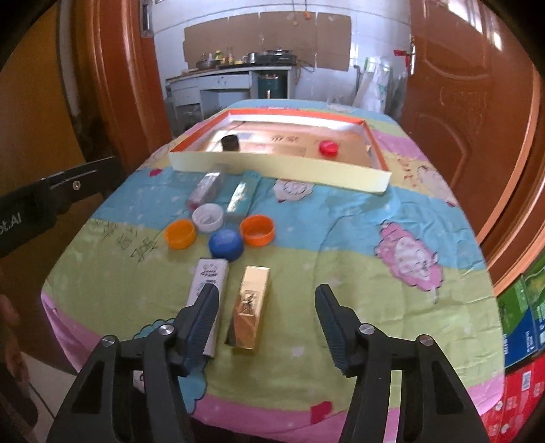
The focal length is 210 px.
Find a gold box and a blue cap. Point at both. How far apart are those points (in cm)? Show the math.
Gold box: at (249, 310), depth ≈ 12.8 cm
Blue cap: at (226, 243), depth ≈ 17.2 cm
Difference in the image plane ≈ 4.7 cm
Depth difference = 17.2 - 12.8 = 4.4 cm
Distance = √(difference in the image plane² + depth difference²) = √(4.7² + 4.4²) = 6.4 cm
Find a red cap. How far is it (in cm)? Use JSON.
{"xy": [328, 147], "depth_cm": 28.3}
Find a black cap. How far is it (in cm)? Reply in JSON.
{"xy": [230, 142], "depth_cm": 30.6}
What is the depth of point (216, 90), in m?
1.625
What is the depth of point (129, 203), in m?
0.235
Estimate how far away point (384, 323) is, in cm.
12.8
